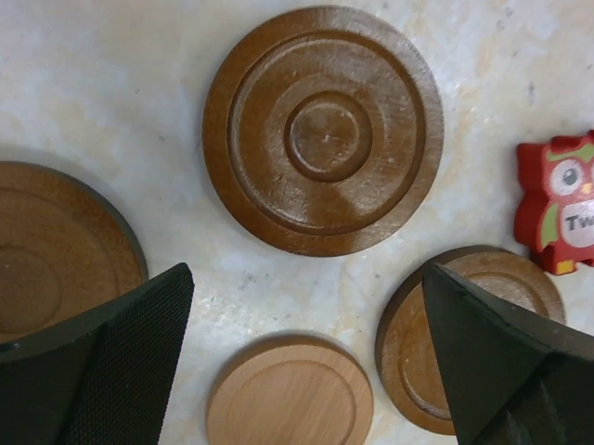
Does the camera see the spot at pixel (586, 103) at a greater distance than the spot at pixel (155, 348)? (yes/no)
yes
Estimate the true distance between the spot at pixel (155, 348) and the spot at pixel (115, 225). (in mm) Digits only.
78
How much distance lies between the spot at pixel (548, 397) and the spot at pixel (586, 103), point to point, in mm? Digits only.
193
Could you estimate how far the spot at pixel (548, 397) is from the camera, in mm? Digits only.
70
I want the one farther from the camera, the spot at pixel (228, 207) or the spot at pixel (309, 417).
spot at pixel (309, 417)
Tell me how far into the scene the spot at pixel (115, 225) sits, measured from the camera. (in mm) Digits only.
173
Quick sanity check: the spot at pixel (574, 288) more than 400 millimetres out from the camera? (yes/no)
no
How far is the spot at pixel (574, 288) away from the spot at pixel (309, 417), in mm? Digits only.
169
